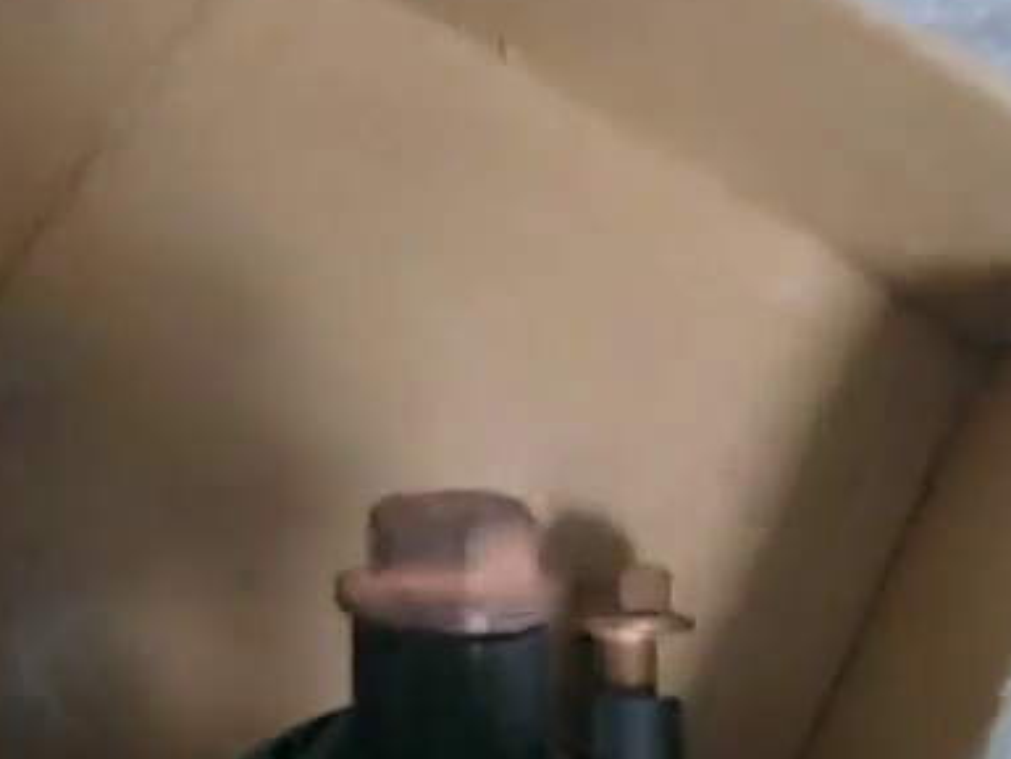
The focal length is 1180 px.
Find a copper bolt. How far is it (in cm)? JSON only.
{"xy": [628, 634], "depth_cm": 18.5}
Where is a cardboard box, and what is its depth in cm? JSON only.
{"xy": [237, 219], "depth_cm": 20.3}
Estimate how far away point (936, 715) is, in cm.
16.8
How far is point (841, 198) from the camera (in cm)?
20.2
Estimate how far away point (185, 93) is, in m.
0.207
